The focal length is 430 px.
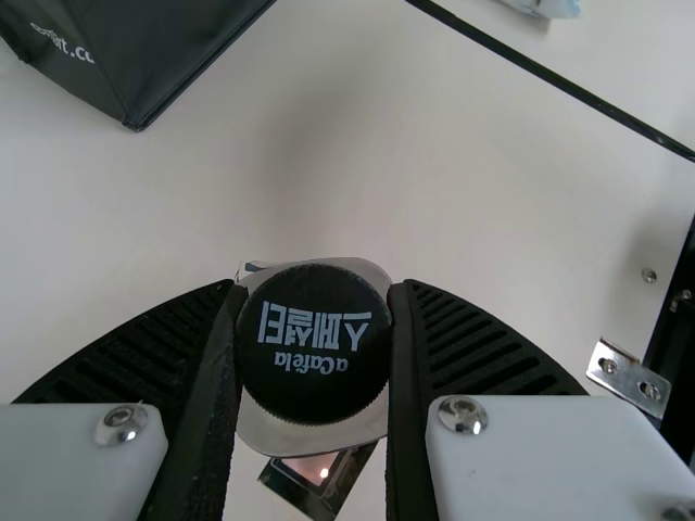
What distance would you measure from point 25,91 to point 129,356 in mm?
384

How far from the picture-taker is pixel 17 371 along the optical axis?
0.294m

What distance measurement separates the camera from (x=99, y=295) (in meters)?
0.316

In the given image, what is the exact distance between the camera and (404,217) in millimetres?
364

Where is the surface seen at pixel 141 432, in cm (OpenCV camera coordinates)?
(-3.2, 2.8, 6.6)

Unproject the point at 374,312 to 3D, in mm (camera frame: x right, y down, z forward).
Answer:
(7, 15, 106)

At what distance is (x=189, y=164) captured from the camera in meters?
0.355

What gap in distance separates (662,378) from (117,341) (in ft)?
1.377

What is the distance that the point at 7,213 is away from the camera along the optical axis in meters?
0.324

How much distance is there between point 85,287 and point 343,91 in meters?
0.273

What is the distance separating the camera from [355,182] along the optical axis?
0.368 metres

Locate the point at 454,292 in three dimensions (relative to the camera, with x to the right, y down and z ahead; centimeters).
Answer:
(8.8, 3.2, 35.0)

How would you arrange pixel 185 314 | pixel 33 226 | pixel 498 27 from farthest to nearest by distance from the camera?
pixel 498 27
pixel 33 226
pixel 185 314

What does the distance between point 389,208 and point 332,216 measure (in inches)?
1.95

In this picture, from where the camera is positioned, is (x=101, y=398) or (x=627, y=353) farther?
(x=627, y=353)

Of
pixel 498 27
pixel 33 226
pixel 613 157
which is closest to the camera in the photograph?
pixel 33 226

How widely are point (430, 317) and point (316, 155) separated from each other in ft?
0.947

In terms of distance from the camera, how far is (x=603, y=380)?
0.345 m

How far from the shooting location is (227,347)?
98mm

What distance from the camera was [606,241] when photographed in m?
0.383

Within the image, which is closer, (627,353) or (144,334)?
(144,334)

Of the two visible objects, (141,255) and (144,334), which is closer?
(144,334)

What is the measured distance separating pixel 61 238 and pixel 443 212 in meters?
0.309
